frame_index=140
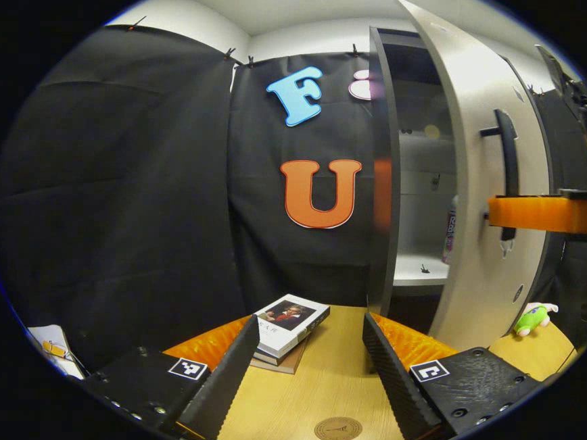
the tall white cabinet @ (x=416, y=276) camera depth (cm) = 34.0
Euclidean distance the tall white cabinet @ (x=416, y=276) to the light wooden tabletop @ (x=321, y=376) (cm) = 37.9
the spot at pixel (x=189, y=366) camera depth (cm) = 6.6
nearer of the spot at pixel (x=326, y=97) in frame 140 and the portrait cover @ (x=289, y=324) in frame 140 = portrait cover @ (x=289, y=324) in frame 140
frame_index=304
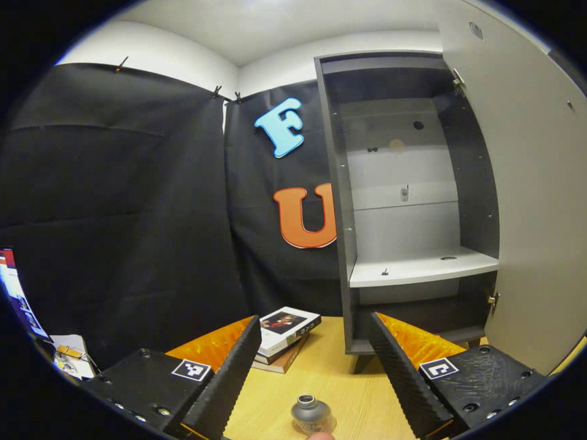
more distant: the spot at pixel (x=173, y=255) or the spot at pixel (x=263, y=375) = spot at pixel (x=173, y=255)
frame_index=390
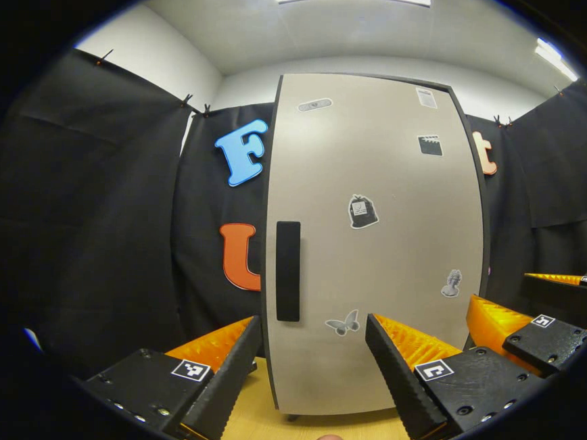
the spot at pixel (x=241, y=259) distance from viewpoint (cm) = 76.4
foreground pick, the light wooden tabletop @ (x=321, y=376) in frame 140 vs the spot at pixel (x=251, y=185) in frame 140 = light wooden tabletop @ (x=321, y=376) in frame 140
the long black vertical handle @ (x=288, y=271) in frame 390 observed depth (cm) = 27.9
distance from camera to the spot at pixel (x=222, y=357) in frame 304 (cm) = 8.6
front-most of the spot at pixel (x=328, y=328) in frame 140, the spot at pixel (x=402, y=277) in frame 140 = spot at pixel (x=402, y=277) in frame 140
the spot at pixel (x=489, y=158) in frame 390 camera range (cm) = 65.8
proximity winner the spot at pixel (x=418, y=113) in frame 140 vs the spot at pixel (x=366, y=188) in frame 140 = spot at pixel (x=418, y=113) in frame 140
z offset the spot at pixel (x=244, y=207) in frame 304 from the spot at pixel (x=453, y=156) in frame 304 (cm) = 45.9
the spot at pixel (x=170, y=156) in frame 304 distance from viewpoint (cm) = 77.4
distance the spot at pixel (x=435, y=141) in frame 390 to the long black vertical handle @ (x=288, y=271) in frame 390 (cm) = 31.9
